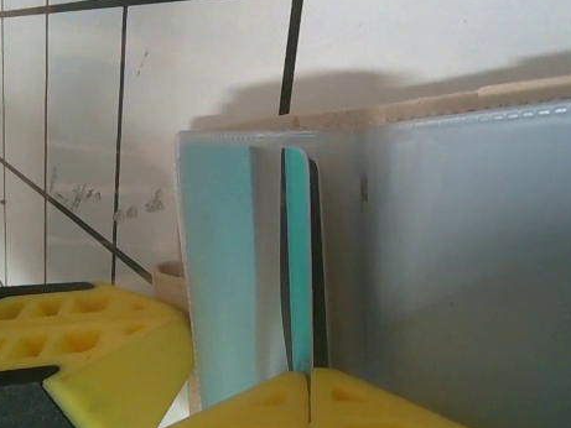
Point (227, 27) nearer to the lens than point (295, 381)?
(A) No (B) Yes
A
Is point (141, 27) less than 10 centimetres out from the lens?
(A) Yes (B) No
B
From the camera, how far is point (227, 282)?
(A) 8 centimetres (B) 12 centimetres
B
What's the distance to point (434, 183) from the camera position?
(A) 6 centimetres (B) 4 centimetres (C) 14 centimetres (D) 9 centimetres
D
I need the actual distance from point (420, 118) to point (141, 27), not the on-screen one.
(A) 6 centimetres (B) 3 centimetres (C) 12 centimetres (D) 26 centimetres
C
How far does the camera sit from point (420, 118)?
(A) 4 centimetres (B) 9 centimetres
B
Judge whether point (322, 395) lies more than 5 centimetres away from the camera.
(A) Yes (B) No
A
